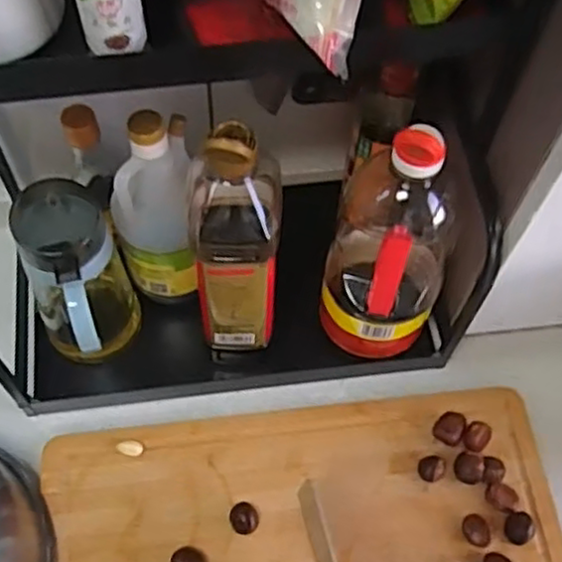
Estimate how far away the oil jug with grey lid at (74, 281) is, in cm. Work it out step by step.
Edge pixels: (42, 180), (107, 358)
Real size ≈ 16.5 cm
Size in pixels = sqrt((107 - 42)^2 + (358 - 180)^2) = 189 px
Focal length ≈ 690 px
Depth = focal length * real size / size in pixels = 690 * 16.5 / 189 = 60.2 cm
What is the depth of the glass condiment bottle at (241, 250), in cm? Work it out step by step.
Edge pixels: (235, 121), (235, 352)
Real size ≈ 17.9 cm
Size in pixels = 352 - 121 = 231 px
Depth = focal length * real size / size in pixels = 690 * 17.9 / 231 = 53.5 cm
